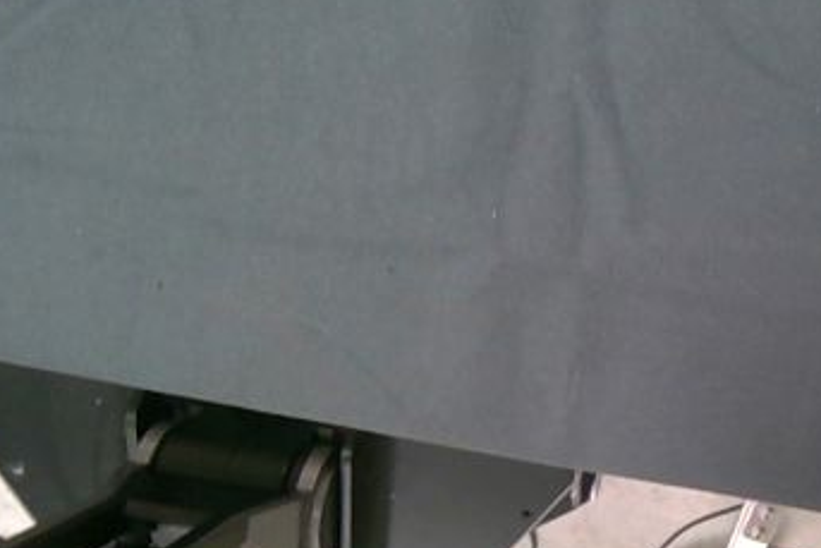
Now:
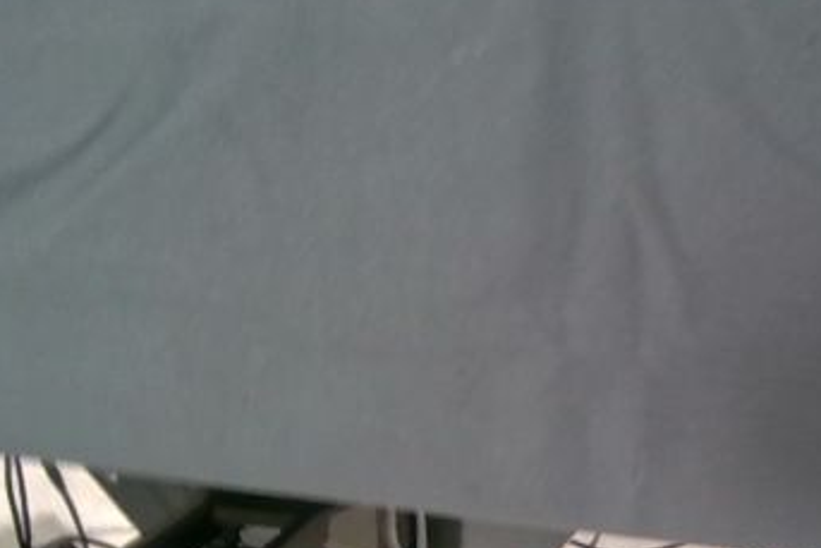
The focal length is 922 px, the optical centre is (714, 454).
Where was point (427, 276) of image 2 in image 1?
[363, 158]
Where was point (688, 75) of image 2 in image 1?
out of view
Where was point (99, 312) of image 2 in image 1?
[5, 175]
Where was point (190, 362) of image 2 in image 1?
[102, 239]
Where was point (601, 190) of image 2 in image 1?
[550, 77]
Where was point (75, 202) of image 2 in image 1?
out of view
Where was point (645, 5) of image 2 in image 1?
out of view
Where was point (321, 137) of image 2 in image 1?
out of view
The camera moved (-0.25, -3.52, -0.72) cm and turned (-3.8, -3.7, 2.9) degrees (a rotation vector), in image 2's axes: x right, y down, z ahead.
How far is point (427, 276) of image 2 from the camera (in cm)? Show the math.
In image 1: (363, 158)
Lens distortion: small
Without the rotation = (363, 158) rotated by (3.8, 3.7, -2.9) degrees = (407, 114)
Disparity in y = 114 − 276 = -162 px
Pixels from centre = 114 − 454 = -340 px
Depth = (focal length × move down − pixels from centre × move ahead) ÷ disparity = (922 × (-3.52) − (-340) × (-0.72)) ÷ (-162) = (-3245.44 − 244.8) ÷ (-162) = -3490.24 ÷ (-162) = 21.5 cm
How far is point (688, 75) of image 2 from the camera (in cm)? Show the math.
In image 1: out of view, so can't triangulate
Depth by eye ≈ 19.0 cm
